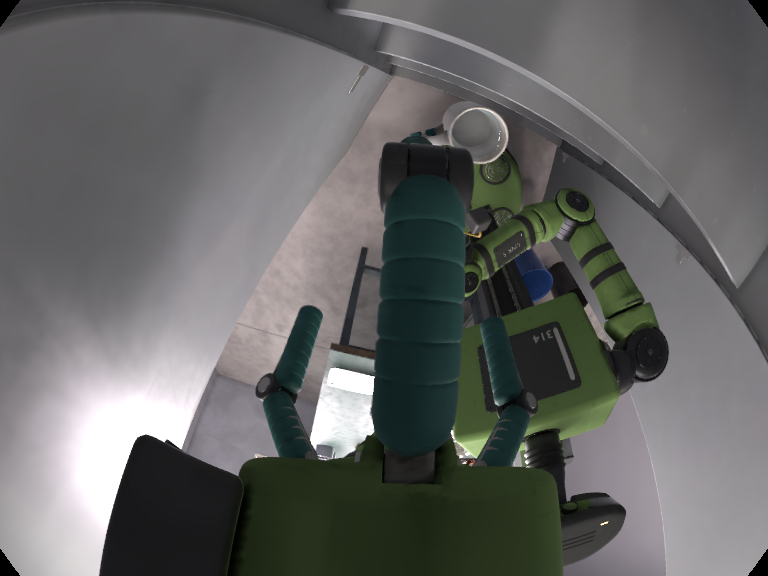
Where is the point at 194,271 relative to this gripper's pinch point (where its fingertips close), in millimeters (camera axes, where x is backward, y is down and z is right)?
(-16, -5, -128)

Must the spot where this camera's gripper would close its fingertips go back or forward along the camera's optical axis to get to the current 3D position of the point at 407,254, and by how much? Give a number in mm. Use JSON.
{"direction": "back", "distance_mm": 90}

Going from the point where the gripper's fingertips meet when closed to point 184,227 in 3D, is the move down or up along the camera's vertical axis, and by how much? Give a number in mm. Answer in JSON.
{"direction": "up", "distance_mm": 23}

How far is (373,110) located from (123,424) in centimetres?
133.4

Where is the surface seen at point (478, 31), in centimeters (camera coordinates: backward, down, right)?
(-13.8, -19.2, 7.1)

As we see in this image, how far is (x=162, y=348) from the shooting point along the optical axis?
0.13 meters

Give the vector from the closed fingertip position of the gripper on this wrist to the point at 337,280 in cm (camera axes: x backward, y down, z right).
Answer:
(-166.5, -4.3, -31.2)

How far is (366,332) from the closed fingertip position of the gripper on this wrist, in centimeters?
203.6

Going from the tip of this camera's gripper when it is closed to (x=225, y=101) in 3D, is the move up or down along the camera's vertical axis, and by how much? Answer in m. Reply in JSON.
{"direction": "up", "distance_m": 0.069}

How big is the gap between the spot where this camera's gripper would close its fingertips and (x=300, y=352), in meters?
0.06

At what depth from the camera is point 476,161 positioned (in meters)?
0.33

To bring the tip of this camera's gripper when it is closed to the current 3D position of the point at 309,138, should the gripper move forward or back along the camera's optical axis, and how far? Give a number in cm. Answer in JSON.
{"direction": "forward", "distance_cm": 14.9}

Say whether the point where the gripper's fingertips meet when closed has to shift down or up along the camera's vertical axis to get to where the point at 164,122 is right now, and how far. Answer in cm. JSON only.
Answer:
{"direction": "up", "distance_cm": 4.5}

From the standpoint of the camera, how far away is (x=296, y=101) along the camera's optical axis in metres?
0.16

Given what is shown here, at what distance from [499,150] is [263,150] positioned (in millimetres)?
297

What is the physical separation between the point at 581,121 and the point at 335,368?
1122 mm

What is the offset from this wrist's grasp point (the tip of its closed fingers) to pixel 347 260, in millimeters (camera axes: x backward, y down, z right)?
(-1551, -161, -232)

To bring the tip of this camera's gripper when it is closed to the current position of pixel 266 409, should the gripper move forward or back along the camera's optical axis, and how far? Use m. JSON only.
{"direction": "back", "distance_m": 0.028}

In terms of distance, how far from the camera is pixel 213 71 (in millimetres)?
62

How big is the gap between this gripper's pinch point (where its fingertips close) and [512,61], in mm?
193
